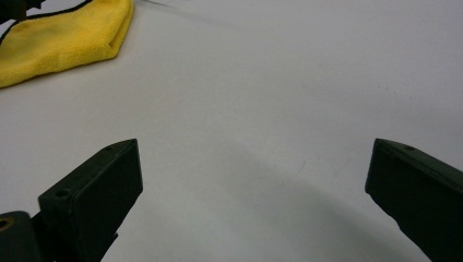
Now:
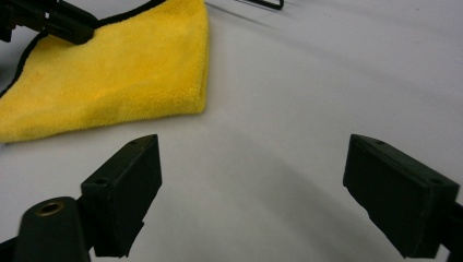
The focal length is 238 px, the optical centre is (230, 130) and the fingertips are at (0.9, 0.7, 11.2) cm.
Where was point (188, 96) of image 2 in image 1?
[101, 44]
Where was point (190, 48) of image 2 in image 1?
[110, 19]
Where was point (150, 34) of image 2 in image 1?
[89, 16]
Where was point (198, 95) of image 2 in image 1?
[108, 44]
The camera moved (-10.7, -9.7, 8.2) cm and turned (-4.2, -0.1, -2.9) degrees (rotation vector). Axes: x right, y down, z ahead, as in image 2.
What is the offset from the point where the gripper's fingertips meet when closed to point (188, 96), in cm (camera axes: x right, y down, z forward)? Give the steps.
Match in image 1: (101, 44)
Lens distortion: small
Without the rotation = (101, 44) rotated by (4.2, 0.1, 2.9) degrees = (103, 17)
Parallax in x = 103 - 188 = -85 px
Pixels from centre = 103 - 230 = -127 px
Depth = (focal length * move right - pixels from centre * move ahead) / parallax = (238 * (-10.7) - (-127) * 8.2) / (-85) = (-2546.6 - (-1041.4)) / (-85) = -1505.2 / (-85) = 17.7 cm
Right of the camera = (x - centre x) * depth / focal length = (188 - 230) * 17.7 / 238 = -3.1 cm
Down from the camera = (y - centre y) * depth / focal length = (96 - 130) * 17.7 / 238 = -2.5 cm
From the fingertips = (right, down, depth) - fingertips = (-3.1, -2.5, 17.7) - (0.9, 0.7, 11.2) = (-4.0, -3.2, 6.5) cm
If I closed now, would that point be between the fingertips? no
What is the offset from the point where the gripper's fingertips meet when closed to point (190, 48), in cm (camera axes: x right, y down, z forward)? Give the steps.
Match in image 1: (110, 19)
Lens distortion: small
Without the rotation = (110, 19) rotated by (4.2, 0.1, 2.9) degrees = (112, -9)
Parallax in x = 112 - 190 = -78 px
Pixels from centre = 112 - 230 = -118 px
Depth = (focal length * move right - pixels from centre * move ahead) / parallax = (238 * (-10.7) - (-118) * 8.2) / (-78) = (-2546.6 - (-967.6)) / (-78) = -1579 / (-78) = 20.2 cm
Right of the camera = (x - centre x) * depth / focal length = (190 - 230) * 20.2 / 238 = -3.4 cm
Down from the camera = (y - centre y) * depth / focal length = (48 - 130) * 20.2 / 238 = -7.0 cm
From the fingertips = (right, down, depth) - fingertips = (-3.4, -7.0, 20.2) - (0.9, 0.7, 11.2) = (-4.3, -7.7, 9.0) cm
If I closed now, would that point be between the fingertips? no
